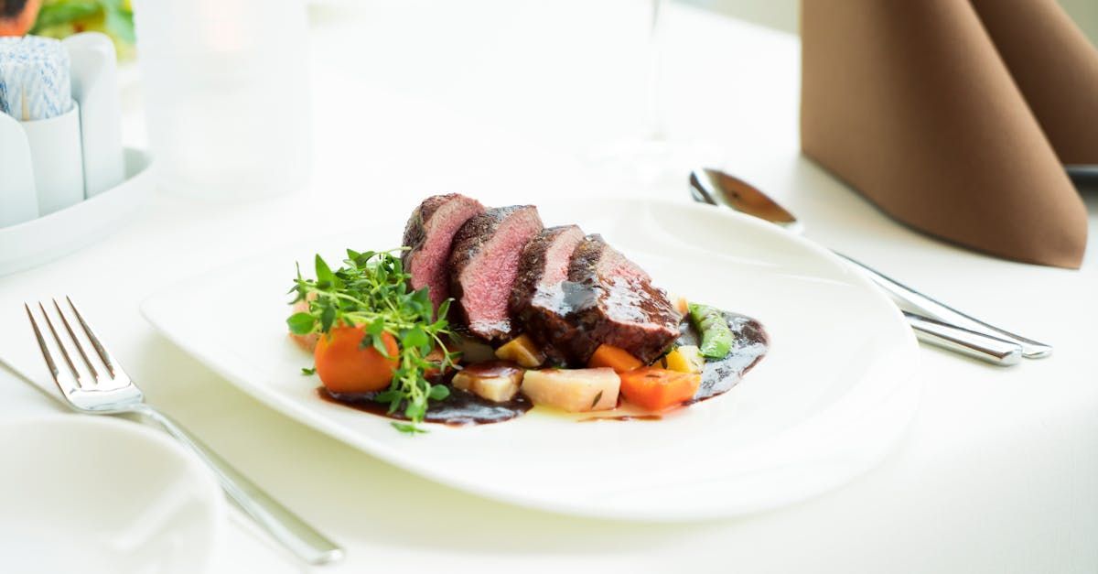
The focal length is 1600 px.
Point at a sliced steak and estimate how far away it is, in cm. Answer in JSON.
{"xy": [548, 293], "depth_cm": 59.1}
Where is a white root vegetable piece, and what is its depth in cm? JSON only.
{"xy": [573, 388], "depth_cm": 55.7}
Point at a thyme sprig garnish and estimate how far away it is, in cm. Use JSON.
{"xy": [381, 313], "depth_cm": 56.1}
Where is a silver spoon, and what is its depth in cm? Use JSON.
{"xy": [930, 310], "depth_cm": 64.7}
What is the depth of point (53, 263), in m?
0.706
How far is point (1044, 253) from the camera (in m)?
0.714
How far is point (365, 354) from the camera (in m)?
0.555
